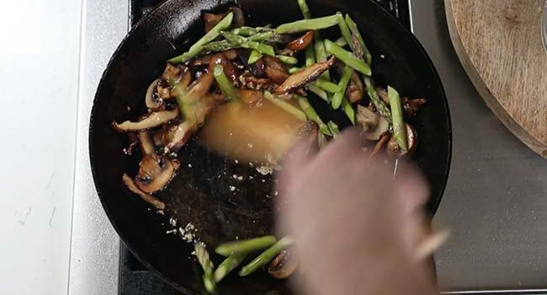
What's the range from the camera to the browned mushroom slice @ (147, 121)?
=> 77.8 cm
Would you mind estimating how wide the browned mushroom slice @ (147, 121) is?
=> 0.9 cm
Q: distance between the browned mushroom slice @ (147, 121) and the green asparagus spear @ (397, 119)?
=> 19.0 cm
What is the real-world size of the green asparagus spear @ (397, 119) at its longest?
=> 5.1 cm
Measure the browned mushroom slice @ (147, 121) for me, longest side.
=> 4.9 cm
